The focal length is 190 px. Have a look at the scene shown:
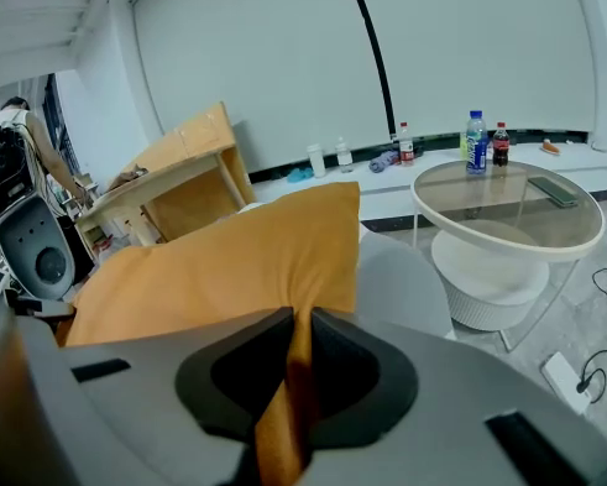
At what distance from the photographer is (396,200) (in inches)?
37.77

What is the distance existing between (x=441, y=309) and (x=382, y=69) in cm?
112.1

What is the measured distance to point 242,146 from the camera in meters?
1.165

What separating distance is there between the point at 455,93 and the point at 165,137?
1908 mm

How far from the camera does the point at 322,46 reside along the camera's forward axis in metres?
0.683

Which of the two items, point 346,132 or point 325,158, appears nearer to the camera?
point 346,132

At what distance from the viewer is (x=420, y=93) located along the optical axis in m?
0.711

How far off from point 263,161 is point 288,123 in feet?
1.058

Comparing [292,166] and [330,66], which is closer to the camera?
[330,66]

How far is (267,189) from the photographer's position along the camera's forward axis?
3.951 ft

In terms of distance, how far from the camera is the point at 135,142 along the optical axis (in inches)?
45.97

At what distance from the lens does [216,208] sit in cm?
128.6

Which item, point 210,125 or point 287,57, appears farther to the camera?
point 210,125

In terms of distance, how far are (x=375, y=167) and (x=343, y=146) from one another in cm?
22.3

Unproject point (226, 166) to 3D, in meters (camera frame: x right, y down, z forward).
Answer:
(-0.484, -0.472, 1.048)

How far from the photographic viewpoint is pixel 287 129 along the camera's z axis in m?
1.027

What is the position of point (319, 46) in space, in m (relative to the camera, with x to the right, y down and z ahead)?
(0.094, -1.064, 0.685)

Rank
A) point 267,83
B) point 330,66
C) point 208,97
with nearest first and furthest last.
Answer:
1. point 330,66
2. point 267,83
3. point 208,97

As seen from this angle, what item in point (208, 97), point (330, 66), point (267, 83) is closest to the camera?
point (330, 66)

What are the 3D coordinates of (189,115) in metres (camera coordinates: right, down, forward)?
(-0.893, -0.964, 1.098)

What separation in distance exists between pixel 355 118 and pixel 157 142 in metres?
1.438

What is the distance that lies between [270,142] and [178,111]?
2.852 ft

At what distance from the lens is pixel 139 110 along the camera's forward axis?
992 mm
